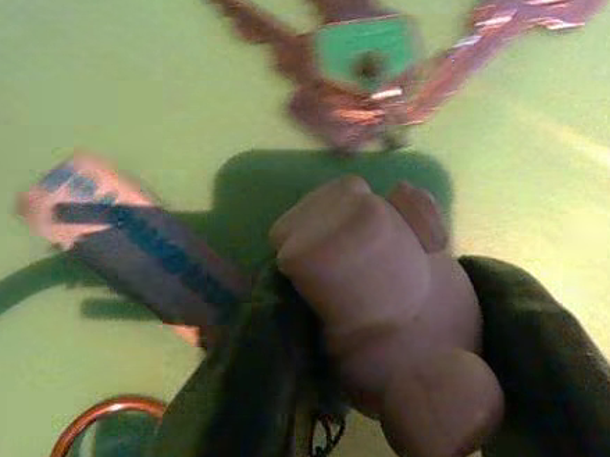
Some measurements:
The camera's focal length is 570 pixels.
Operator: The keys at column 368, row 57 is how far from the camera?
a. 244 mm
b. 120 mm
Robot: b. 120 mm
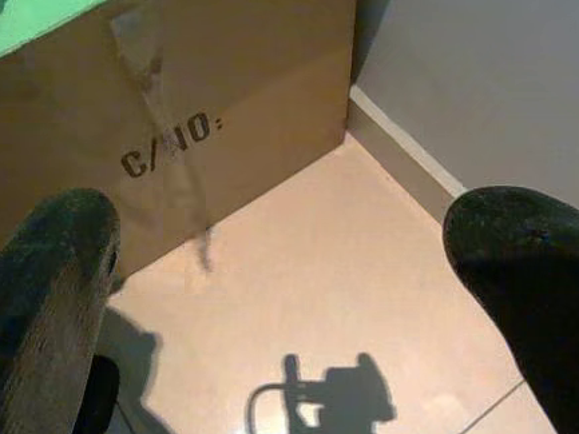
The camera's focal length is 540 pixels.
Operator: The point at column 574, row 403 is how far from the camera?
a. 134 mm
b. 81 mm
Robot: b. 81 mm
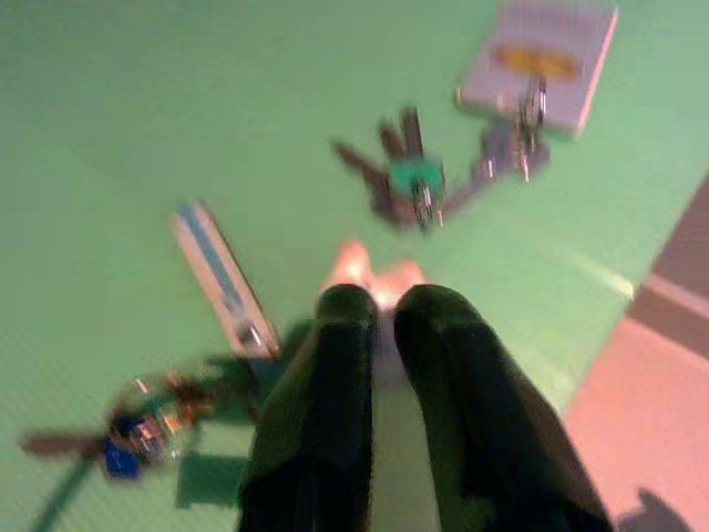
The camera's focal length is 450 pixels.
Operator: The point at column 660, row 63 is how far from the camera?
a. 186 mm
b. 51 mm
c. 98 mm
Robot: a. 186 mm
